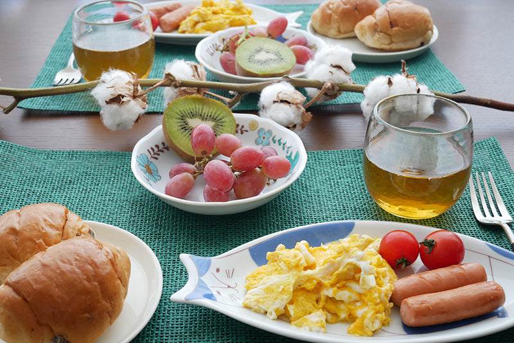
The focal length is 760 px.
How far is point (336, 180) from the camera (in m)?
0.652
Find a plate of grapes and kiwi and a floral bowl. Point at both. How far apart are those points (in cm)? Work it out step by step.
Plate of grapes and kiwi: at (223, 160), depth ≈ 61.2 cm
Floral bowl: at (250, 133), depth ≈ 68.0 cm
Gap across the image ≈ 3.3 cm
Depth gap = 68.0 - 61.2 = 6.8 cm
Total distance = √(gap across the image² + depth gap²) = √(3.3² + 6.8²) = 7.6 cm
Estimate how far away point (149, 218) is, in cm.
60.7
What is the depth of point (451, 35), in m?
0.918
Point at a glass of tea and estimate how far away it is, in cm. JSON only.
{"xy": [417, 154], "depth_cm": 55.8}
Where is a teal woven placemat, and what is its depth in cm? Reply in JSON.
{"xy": [173, 52], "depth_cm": 87.9}
